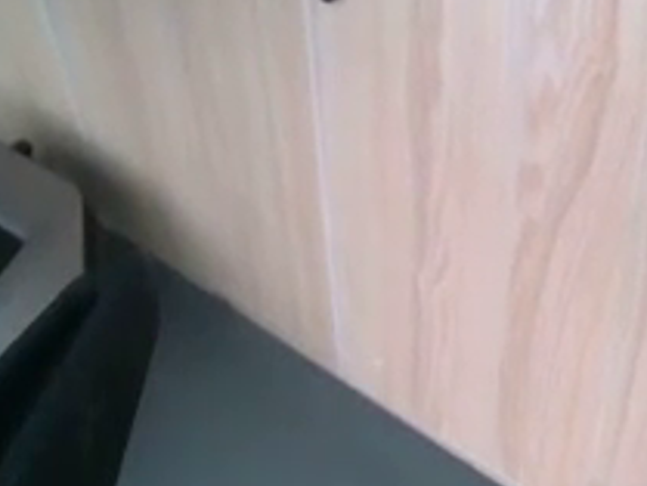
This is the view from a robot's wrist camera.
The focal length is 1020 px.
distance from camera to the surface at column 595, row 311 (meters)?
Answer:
About 0.809 meters.
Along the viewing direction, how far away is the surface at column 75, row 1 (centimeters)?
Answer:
About 108.5 centimeters.
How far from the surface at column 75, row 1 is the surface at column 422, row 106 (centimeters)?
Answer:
About 44.6 centimeters.
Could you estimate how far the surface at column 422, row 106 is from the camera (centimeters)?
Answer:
About 81.1 centimeters.
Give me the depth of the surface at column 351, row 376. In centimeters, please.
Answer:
About 114.3 centimeters.
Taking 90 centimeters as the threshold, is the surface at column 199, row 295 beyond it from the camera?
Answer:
Yes.
